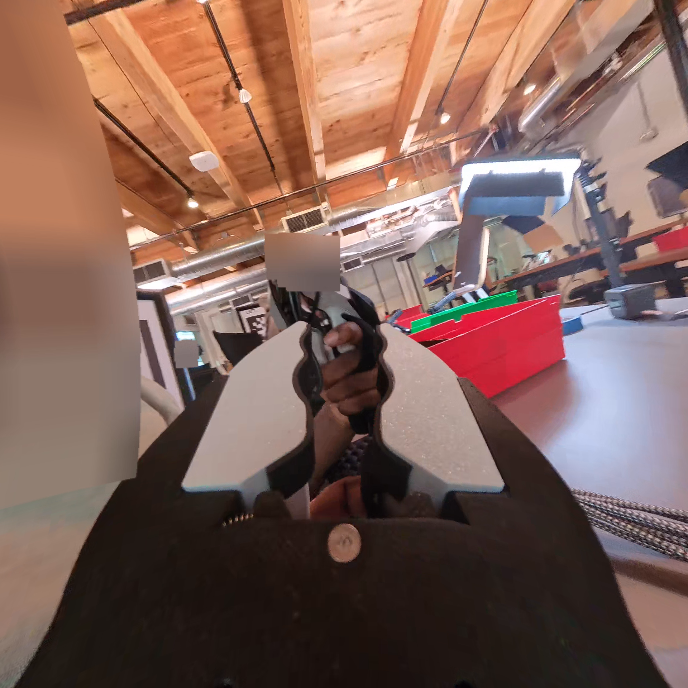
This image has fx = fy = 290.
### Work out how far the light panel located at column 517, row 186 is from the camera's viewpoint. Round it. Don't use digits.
seventy-five centimetres

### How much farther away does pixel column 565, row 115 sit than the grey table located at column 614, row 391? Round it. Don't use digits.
three hundred sixty-nine centimetres

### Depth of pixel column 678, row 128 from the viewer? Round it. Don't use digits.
three hundred fifty-seven centimetres

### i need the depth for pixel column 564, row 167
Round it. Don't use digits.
seventy-two centimetres

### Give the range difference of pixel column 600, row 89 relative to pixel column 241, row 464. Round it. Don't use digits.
three hundred thirty-four centimetres

